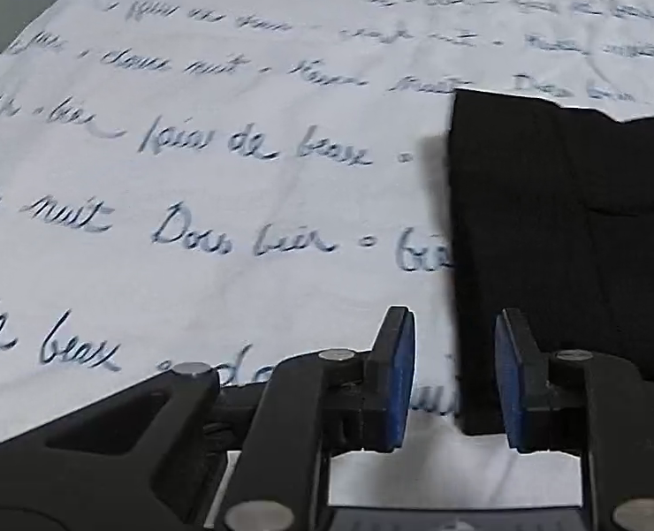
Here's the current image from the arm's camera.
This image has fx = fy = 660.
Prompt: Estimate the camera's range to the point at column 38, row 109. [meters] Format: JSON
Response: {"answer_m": 0.339}

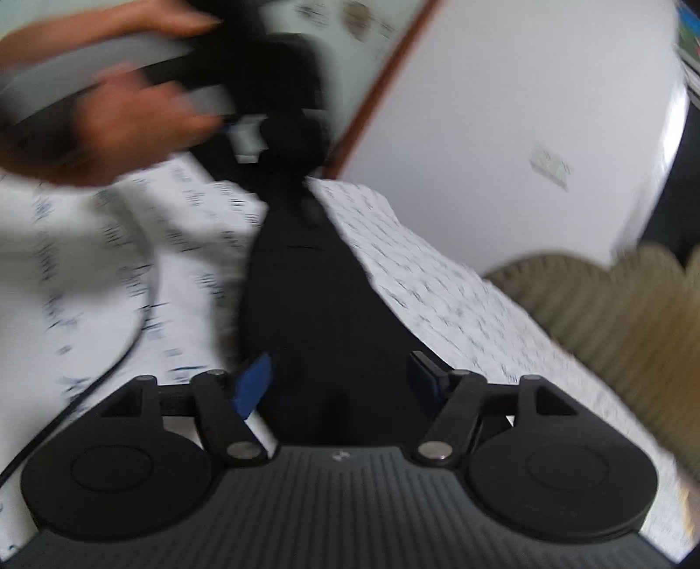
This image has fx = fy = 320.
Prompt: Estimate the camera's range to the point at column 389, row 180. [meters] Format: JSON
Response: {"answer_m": 1.286}

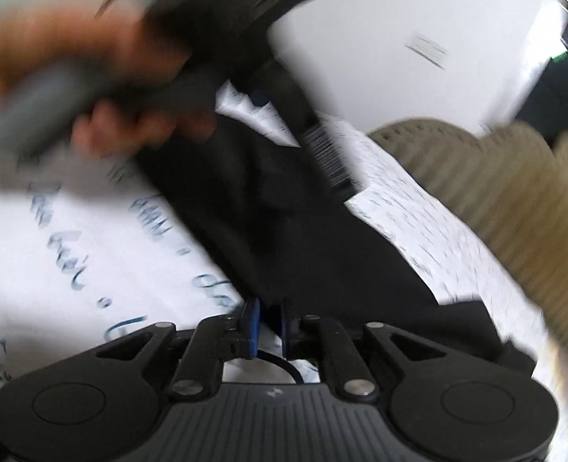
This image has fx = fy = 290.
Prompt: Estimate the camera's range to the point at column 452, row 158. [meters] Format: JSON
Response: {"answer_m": 1.019}

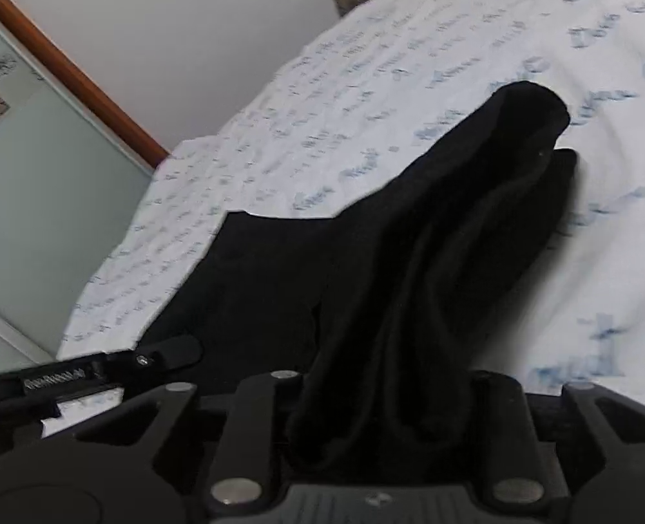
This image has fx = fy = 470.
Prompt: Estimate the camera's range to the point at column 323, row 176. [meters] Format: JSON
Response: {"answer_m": 0.383}

